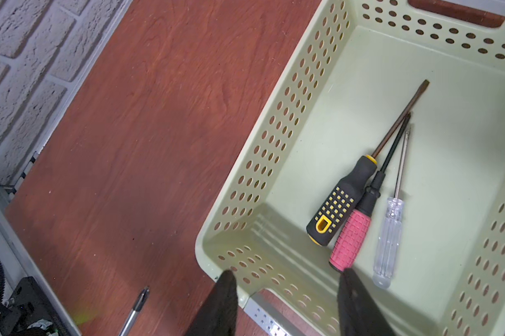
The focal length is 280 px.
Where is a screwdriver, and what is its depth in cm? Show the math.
Position in the image: (323, 225)
Endpoints: (312, 241), (426, 80)
Size in the image = sqrt((426 - 312)^2 + (241 - 80)^2) = 197 px
Actual size: about 19.1 cm
Distance = focal length * actual size / size in the image = 280 * 19.1 / 197 = 27.1 cm
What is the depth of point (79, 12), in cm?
52.4
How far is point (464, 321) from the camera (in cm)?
20.1
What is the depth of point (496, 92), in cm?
26.7
